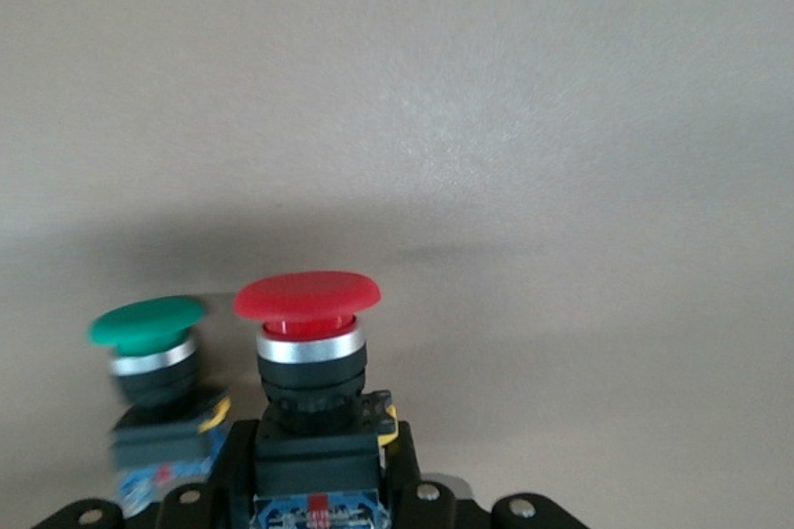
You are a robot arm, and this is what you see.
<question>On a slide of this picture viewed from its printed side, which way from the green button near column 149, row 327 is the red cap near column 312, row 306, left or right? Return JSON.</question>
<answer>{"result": "right"}</answer>
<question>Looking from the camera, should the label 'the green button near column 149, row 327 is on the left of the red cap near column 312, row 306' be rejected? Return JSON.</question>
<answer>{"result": "no"}</answer>
